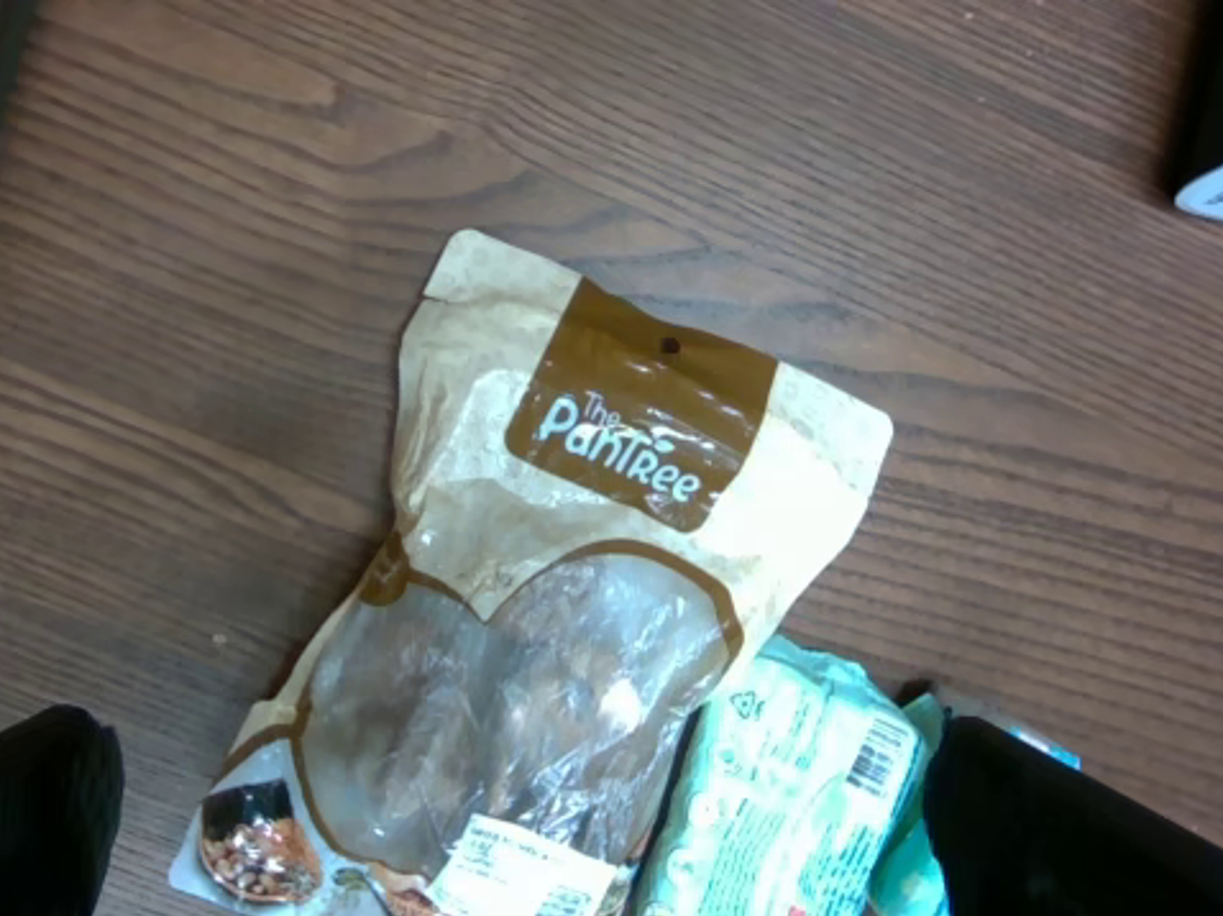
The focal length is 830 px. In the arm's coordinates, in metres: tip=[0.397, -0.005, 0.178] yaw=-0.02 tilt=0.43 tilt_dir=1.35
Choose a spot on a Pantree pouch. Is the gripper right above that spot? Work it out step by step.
Pantree pouch: pixel (630, 469)
Spot straight below the gripper: (460, 560)
Gap right in the image ≈ 0.051 m
Gap up in the image ≈ 0.026 m
Image right, in the arm's axes = (cos(yaw), sin(yaw)) = (cos(-0.02), sin(-0.02)) = (1.000, -0.020)
Image up, in the arm's axes = (-sin(yaw), cos(yaw)) = (0.020, 1.000)
Move = gap right · image right + gap up · image up = 0.051 · (1.000, -0.020) + 0.026 · (0.020, 1.000) = (0.052, 0.025) m
Target = tip + move = (0.397, -0.005) + (0.052, 0.025) = (0.449, 0.020) m
Length of the move = √(0.052² + 0.025²) = 0.058 m
Lined up (within 0.02 m)? 0.058 ≥ 0.02, so no
